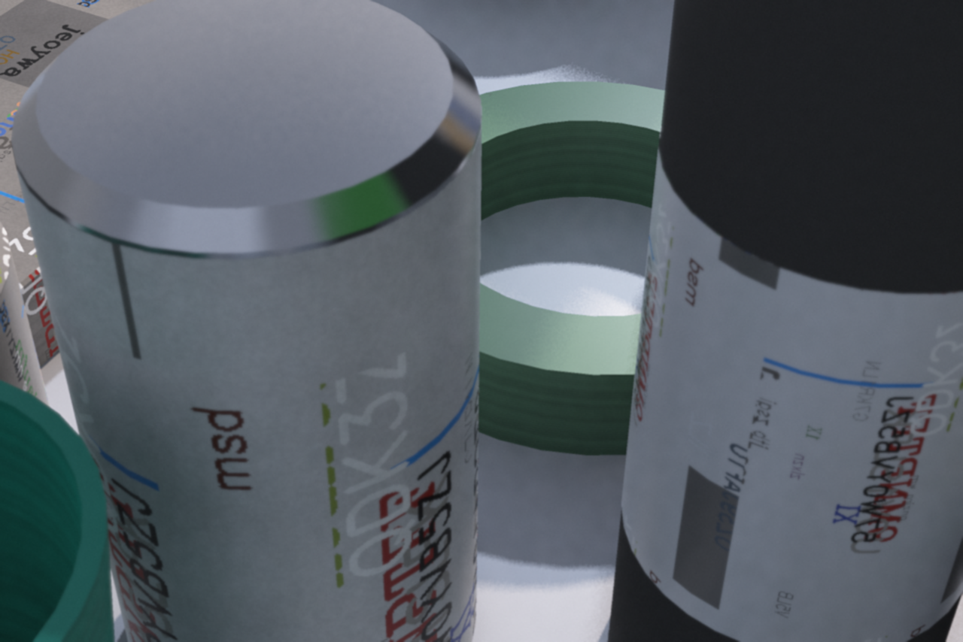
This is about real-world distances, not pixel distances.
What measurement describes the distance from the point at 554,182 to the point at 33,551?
0.679 ft

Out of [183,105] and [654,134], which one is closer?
[183,105]

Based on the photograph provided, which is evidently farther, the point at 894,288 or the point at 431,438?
the point at 431,438

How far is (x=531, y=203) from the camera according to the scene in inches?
15.59

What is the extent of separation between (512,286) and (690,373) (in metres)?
0.156

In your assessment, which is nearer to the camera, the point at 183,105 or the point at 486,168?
the point at 183,105

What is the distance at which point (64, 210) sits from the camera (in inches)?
7.70

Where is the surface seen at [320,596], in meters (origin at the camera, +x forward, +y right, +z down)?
(0.236, -0.025, 0.043)

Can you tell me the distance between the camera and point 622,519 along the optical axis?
0.859 feet

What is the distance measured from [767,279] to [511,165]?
0.195m

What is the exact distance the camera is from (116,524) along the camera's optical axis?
0.240 meters

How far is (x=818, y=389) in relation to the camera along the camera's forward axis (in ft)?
0.664

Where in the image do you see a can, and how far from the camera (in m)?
(268,313), 0.197 m

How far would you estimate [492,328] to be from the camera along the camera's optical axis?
0.322 m

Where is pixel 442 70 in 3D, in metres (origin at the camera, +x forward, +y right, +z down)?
(0.215, -0.006, -0.036)

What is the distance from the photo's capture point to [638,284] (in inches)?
14.61

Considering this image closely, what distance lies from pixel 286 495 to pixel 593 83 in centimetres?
20.5

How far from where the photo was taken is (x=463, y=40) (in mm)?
458
